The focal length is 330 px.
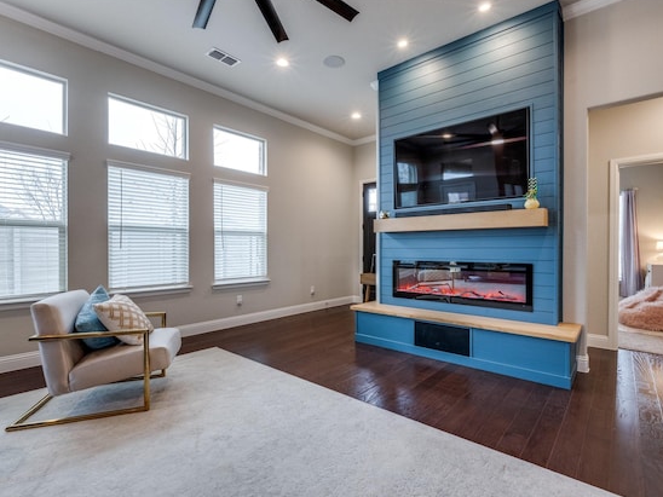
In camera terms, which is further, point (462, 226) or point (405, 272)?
point (405, 272)

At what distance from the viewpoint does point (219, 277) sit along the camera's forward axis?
15.9 ft

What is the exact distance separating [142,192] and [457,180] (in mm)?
3650

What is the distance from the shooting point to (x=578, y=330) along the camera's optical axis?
108 inches

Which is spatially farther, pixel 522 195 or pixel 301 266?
pixel 301 266

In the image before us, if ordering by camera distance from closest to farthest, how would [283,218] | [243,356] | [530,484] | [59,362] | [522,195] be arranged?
[530,484] → [59,362] → [522,195] → [243,356] → [283,218]

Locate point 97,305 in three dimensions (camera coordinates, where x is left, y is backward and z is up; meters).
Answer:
(1.66, -2.47, -0.41)

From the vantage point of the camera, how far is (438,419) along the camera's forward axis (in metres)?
2.20

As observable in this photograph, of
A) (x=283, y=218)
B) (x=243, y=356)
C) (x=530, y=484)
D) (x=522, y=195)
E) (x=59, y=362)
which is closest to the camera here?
(x=530, y=484)

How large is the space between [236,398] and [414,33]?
3.85 meters

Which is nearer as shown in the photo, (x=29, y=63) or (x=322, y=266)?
(x=29, y=63)

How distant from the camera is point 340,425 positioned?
2159 millimetres

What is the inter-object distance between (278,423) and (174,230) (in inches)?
121

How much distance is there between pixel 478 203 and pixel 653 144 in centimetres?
198

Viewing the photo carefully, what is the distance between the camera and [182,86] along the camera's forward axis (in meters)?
4.47

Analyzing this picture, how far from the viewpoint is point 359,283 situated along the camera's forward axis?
6771 millimetres

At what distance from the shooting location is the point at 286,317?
218 inches

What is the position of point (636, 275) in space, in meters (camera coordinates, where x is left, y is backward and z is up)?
(-6.56, -6.81, -0.57)

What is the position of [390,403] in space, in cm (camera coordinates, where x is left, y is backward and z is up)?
(-44, -245, -115)

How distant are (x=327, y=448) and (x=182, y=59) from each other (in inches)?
174

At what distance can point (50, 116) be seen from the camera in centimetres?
353

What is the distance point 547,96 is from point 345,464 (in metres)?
3.37

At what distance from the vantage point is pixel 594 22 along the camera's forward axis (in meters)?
2.91
